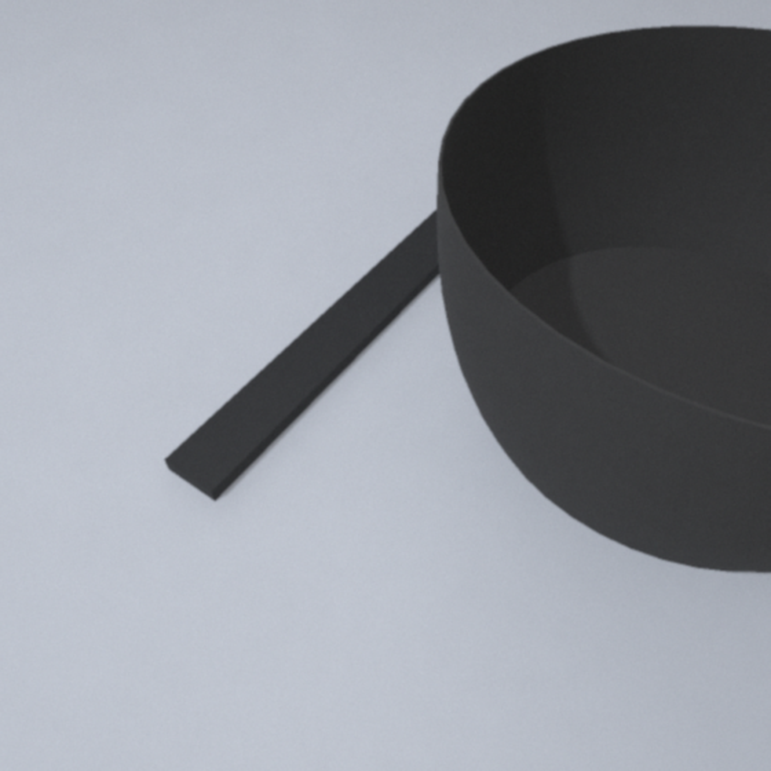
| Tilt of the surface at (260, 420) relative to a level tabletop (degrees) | 0 |
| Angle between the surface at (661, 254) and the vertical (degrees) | 88 |
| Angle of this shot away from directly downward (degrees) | 40 |
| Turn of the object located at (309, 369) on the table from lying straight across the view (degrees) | 55 |
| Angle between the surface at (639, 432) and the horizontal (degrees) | 87 |
